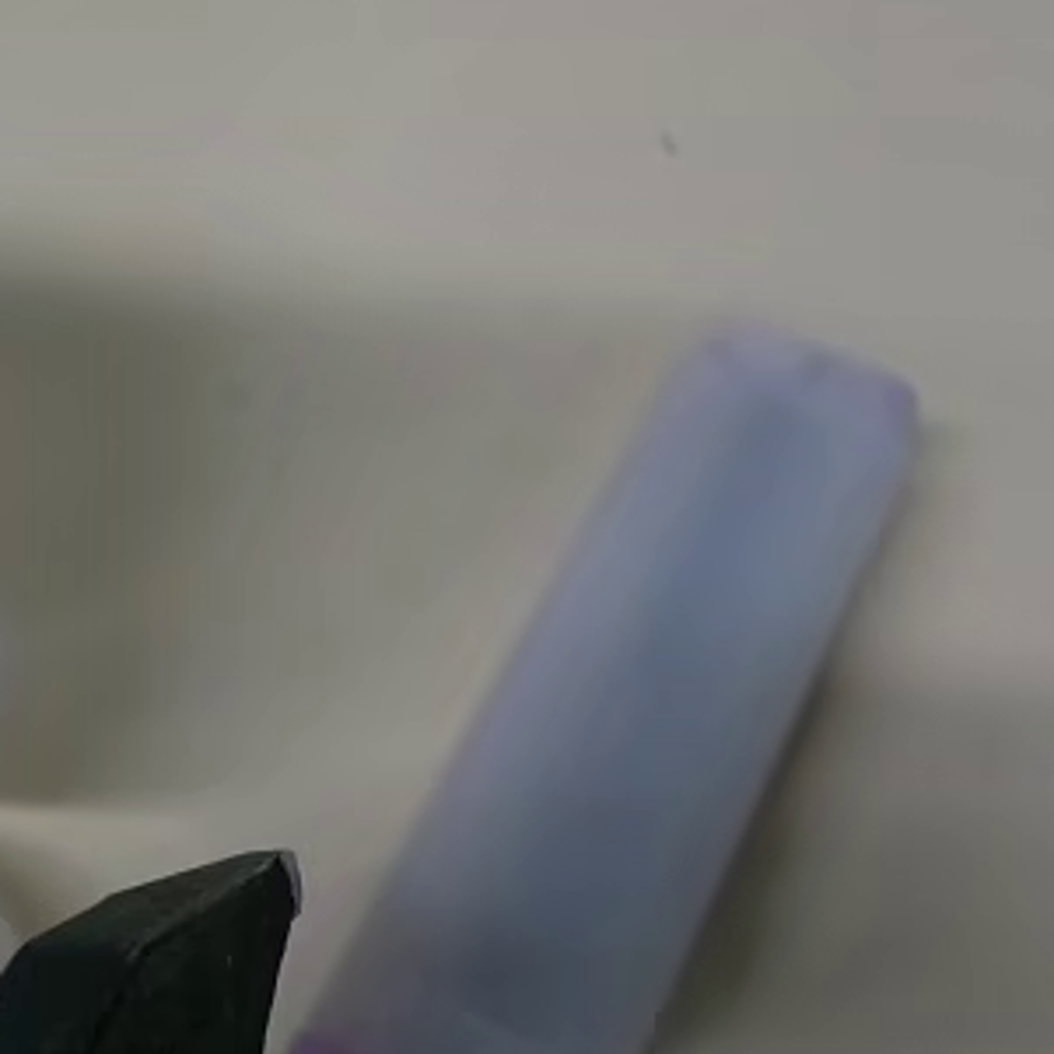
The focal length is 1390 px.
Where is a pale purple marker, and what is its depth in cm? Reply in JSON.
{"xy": [586, 943], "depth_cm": 12.2}
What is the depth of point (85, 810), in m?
0.135
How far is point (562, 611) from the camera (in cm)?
13.9
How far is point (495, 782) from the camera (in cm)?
13.1
